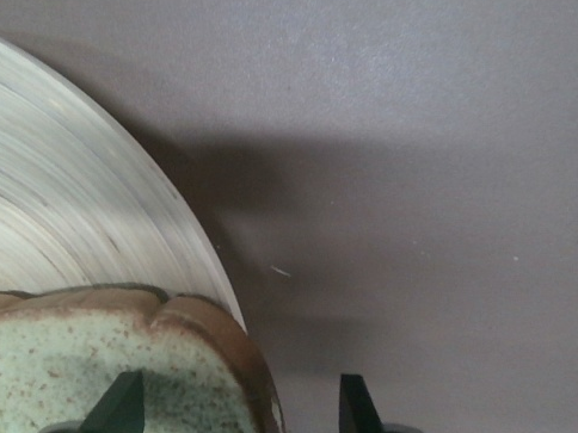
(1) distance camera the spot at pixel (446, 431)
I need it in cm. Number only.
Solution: 21.2
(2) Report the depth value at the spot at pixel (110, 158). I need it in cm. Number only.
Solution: 16.3
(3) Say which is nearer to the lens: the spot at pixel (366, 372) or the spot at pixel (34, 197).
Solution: spot at pixel (34, 197)
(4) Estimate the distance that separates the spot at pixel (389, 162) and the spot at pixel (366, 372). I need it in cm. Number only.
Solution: 9.4
